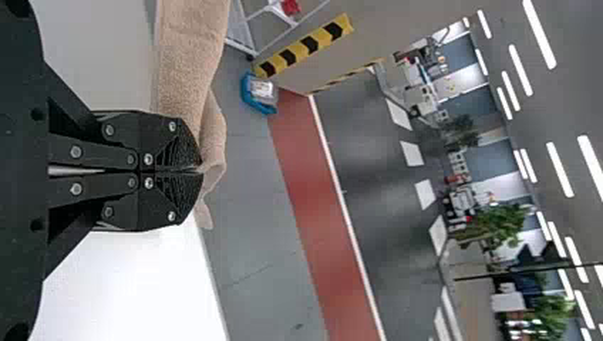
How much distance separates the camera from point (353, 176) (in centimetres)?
350.3

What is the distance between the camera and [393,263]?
12.242ft

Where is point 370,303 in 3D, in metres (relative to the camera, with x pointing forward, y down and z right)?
(2.858, 1.249, 0.598)

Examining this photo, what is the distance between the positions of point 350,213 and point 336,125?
105.9 cm

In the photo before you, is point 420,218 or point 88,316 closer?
point 88,316

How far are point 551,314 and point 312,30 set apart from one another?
12.606 m

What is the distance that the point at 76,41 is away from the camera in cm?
43.3

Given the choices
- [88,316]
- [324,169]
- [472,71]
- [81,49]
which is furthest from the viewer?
[472,71]

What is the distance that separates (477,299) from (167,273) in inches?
376.01

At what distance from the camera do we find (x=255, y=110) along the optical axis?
2.248 metres

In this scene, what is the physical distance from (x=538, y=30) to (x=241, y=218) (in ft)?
18.675

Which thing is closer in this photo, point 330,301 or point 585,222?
point 330,301

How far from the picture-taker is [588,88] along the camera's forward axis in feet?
13.181

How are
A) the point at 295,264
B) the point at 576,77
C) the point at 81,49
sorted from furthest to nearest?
the point at 576,77 > the point at 295,264 > the point at 81,49

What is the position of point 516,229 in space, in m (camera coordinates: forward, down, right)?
(7.681, 1.516, 5.290)

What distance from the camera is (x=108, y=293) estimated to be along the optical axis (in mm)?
371

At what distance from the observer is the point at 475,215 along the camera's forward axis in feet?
28.500

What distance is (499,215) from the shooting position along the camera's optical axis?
26.772 ft

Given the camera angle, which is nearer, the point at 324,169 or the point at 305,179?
the point at 305,179

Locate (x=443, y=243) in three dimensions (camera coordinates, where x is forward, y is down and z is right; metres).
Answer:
(6.811, 1.654, 3.031)

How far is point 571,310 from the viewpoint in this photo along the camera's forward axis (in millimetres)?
10067

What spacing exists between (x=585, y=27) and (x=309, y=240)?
4032 mm

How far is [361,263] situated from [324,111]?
1649 mm
